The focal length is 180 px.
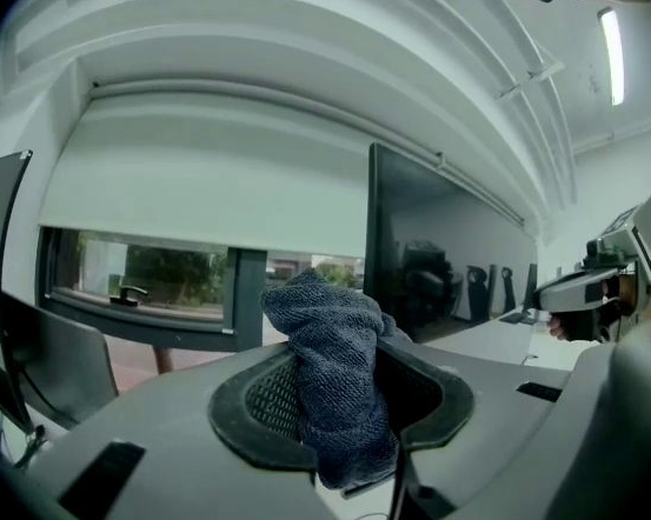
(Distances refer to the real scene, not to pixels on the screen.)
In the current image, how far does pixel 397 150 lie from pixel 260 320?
913 millimetres

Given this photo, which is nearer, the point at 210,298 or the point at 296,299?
the point at 296,299

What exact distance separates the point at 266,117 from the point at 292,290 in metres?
0.701

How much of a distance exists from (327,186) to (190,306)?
1.961 ft

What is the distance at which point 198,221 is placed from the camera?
429mm

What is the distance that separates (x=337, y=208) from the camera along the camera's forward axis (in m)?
0.578

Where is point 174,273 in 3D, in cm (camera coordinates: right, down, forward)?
(-47.9, 4.7, 47.6)

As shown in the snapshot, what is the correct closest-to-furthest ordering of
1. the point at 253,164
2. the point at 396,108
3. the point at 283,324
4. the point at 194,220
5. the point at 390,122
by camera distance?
1. the point at 283,324
2. the point at 194,220
3. the point at 253,164
4. the point at 396,108
5. the point at 390,122

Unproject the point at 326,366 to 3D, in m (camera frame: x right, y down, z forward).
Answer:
(0.000, 0.054, 0.083)

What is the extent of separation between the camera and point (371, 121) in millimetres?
646

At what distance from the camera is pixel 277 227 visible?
50.5cm

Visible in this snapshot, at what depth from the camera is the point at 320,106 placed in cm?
55.6

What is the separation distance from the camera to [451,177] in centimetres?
85.9

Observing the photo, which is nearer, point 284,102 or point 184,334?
point 184,334

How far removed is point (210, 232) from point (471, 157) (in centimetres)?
128.2

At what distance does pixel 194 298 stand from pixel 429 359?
0.632m

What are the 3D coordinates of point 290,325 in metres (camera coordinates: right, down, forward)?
(-0.020, 0.036, 0.094)

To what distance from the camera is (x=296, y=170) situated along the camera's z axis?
540 millimetres

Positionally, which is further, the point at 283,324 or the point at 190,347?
the point at 190,347

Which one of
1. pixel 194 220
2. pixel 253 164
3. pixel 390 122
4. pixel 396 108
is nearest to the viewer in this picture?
pixel 194 220

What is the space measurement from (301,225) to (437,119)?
2.484 ft

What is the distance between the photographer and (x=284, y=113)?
540 mm

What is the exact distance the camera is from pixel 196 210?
0.428 m
